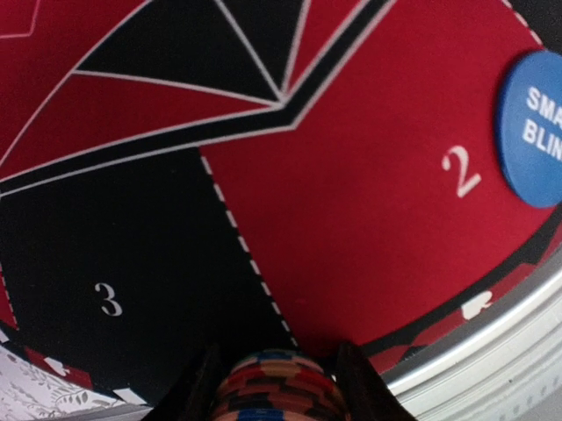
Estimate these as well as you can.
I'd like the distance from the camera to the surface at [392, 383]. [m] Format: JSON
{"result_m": 0.103}
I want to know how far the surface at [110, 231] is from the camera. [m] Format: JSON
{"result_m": 0.079}
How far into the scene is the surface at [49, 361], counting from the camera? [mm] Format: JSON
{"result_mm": 104}
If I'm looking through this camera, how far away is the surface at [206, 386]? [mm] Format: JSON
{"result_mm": 71}
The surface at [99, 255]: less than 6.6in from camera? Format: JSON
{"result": true}
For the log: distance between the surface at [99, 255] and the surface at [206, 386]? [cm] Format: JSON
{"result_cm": 5.1}
